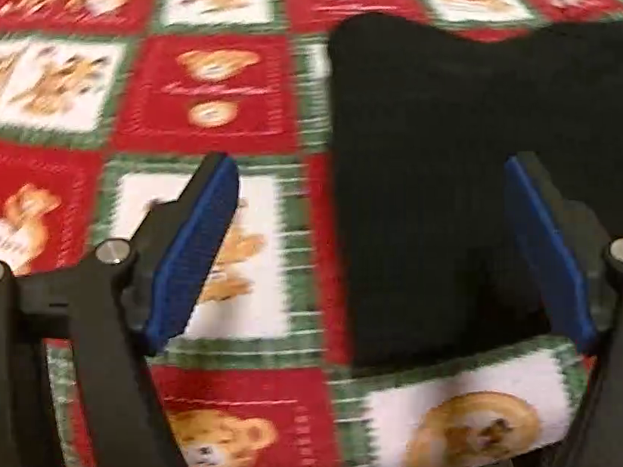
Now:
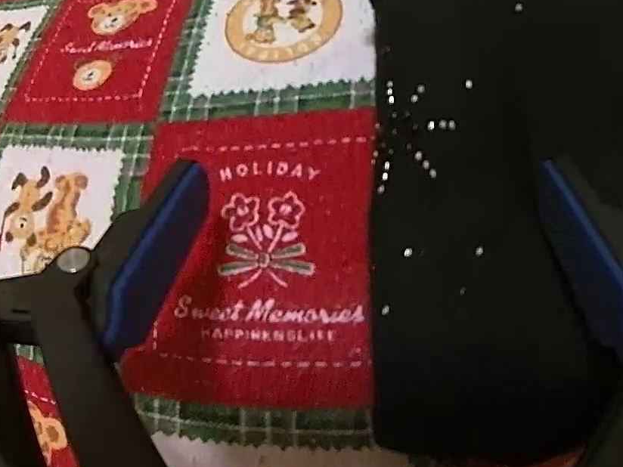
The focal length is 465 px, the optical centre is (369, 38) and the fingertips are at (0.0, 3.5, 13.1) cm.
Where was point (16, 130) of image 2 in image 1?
[133, 159]
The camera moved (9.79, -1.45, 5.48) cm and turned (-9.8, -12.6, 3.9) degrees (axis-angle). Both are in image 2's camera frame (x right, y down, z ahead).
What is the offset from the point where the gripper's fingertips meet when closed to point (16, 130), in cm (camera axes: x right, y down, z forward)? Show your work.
In image 1: (133, 159)
Lens distortion: too large to triangulate
Depth by eye ≈ 16.3 cm
Right of the camera ≈ -16.0 cm
Down from the camera ≈ 4.2 cm
Offset = (right, down, depth) − fingertips = (-16.0, 4.2, 16.3) − (0.0, 3.5, 13.1) = (-16.0, 0.7, 3.2) cm
Between the fingers? no
